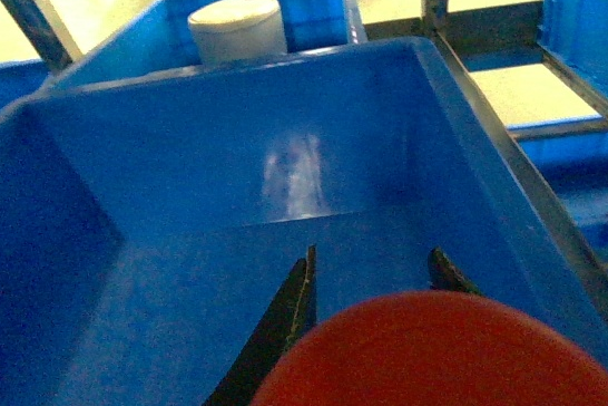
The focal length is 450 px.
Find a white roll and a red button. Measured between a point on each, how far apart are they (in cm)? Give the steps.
White roll: at (237, 26), depth ≈ 66.4 cm
Red button: at (449, 373), depth ≈ 6.6 cm
Offset in the image plane ≈ 29.6 cm
Depth offset = 66.4 - 6.6 = 59.8 cm
Straight-line distance = √(offset in the image plane² + depth offset²) = √(29.6² + 59.8²) = 66.7 cm
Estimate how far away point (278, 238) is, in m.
0.436
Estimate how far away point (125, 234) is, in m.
0.462
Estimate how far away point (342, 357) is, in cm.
6.5
